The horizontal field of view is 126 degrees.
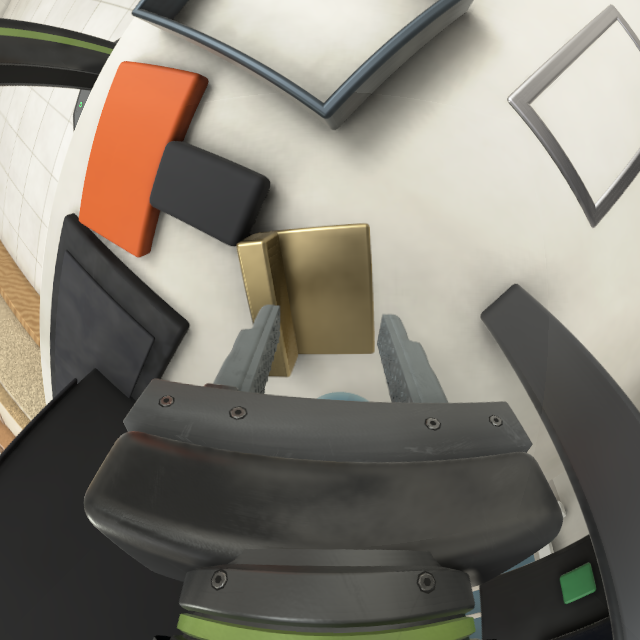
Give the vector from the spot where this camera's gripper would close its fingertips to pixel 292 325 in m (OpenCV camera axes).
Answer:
(-0.026, 0.001, 0.051)

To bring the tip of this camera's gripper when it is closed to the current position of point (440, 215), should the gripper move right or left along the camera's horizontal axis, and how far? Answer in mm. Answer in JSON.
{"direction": "right", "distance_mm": 72}

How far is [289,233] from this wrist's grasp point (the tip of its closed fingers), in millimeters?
70

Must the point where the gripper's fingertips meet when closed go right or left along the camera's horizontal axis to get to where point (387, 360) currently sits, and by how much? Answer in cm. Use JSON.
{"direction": "right", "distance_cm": 2.7}

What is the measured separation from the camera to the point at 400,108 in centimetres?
14.0

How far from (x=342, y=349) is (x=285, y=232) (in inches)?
3.82

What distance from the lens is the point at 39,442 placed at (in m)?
0.173

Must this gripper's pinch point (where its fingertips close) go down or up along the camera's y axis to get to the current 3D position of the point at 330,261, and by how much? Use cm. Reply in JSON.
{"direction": "up", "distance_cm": 4.2}

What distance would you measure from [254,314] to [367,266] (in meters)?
0.081

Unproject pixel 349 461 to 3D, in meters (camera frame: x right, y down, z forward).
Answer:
(0.007, 0.032, 0.061)

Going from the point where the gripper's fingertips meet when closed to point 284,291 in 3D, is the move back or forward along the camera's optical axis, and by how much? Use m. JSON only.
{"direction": "forward", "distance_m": 0.033}

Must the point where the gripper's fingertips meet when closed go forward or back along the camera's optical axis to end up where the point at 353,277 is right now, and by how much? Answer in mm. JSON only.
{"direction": "forward", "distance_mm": 31}

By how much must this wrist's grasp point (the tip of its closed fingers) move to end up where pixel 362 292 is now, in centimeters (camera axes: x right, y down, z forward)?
(2.4, -2.2, 3.5)

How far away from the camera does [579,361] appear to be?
98 millimetres

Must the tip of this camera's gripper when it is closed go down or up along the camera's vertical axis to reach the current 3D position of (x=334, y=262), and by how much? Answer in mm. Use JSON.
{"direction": "up", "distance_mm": 41}

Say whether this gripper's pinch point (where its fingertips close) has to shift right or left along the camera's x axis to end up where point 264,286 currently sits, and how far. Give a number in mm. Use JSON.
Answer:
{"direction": "left", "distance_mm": 40}

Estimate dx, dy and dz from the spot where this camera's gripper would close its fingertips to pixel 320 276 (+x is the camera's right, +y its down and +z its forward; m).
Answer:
(-0.005, -0.033, 0.034)

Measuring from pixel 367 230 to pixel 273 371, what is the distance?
11.7 cm

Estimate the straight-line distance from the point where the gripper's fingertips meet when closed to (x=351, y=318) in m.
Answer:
0.049

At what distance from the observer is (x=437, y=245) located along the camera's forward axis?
177mm
